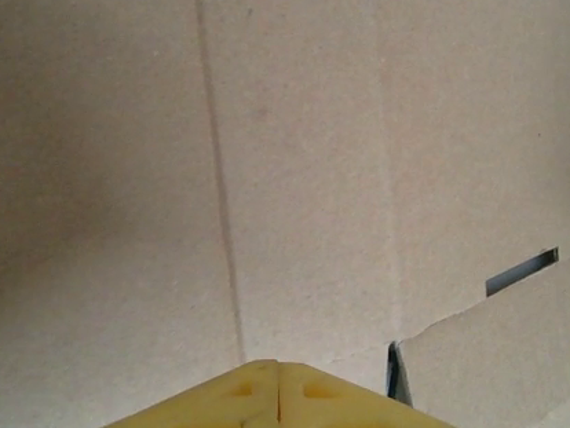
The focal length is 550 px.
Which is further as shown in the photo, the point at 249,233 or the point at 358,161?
the point at 358,161

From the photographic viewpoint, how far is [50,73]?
0.12 metres

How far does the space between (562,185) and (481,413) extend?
0.11 metres

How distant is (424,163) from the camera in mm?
193

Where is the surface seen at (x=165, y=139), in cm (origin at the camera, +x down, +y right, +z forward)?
(-1.8, -2.9, 13.3)

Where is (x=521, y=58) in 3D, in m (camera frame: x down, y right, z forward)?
(-0.066, 0.100, 0.230)

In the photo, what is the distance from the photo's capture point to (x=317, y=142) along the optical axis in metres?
0.16

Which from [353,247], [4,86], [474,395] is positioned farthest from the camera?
[474,395]

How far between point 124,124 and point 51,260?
0.116 feet

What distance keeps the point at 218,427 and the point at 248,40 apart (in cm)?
10.6

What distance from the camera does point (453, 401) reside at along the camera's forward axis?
0.20 meters

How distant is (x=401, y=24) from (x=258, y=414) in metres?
0.15

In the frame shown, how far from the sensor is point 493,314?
21.7cm

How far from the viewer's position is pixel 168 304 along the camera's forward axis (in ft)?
0.44

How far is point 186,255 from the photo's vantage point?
13.8 cm

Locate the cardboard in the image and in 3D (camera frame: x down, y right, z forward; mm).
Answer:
[105,106], at (-25, -42, 124)

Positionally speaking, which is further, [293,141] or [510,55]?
[510,55]

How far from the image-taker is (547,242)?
24.4 centimetres
